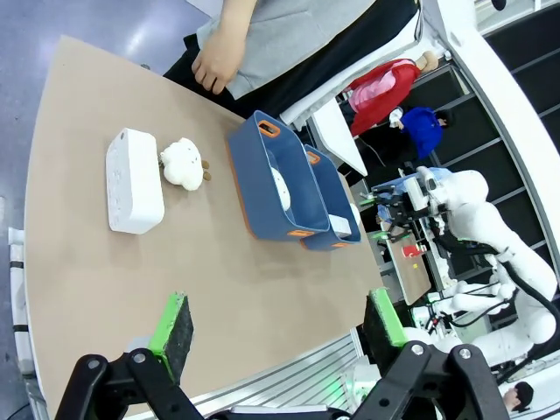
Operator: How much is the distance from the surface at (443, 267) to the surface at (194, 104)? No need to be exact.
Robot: 471 cm
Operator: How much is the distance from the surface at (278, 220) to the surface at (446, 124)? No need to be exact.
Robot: 340 cm
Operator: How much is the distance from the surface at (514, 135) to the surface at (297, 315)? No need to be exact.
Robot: 475 cm
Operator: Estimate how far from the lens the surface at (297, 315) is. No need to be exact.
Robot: 65 cm
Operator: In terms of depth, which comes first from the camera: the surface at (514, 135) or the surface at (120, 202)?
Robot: the surface at (120, 202)
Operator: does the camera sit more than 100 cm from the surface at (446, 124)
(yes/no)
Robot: yes
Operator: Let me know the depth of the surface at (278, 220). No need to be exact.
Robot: 59 cm
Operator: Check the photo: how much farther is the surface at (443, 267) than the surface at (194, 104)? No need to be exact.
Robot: 372 cm
